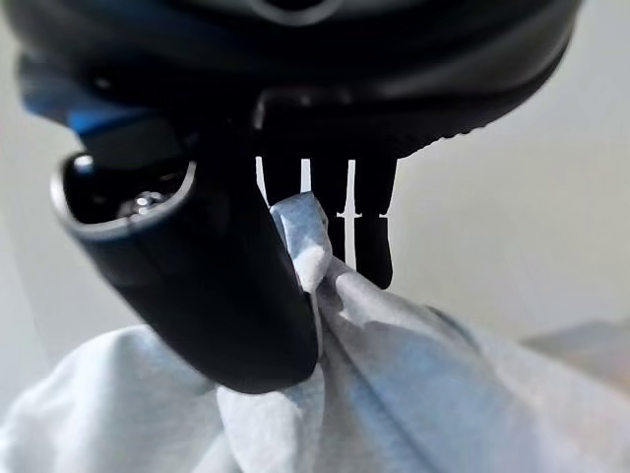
Check if the surface at 520,103 is closer to camera than the surface at 49,35. Answer yes or no.
Answer: no
Check if the surface at 471,123 is closer to camera than the surface at 83,110. Answer yes or no.
Answer: no
At what distance from the camera does the surface at 253,224 appear, in mm?
Answer: about 66 millimeters
From the camera, how far is the surface at 251,314, in mm?
Answer: about 74 millimeters
From the camera, how far is the surface at 192,275, in mm?
Answer: about 64 millimeters
I want to know how far the surface at 520,103 is from the surface at 49,35. Answer in mm.
Answer: about 102 millimeters
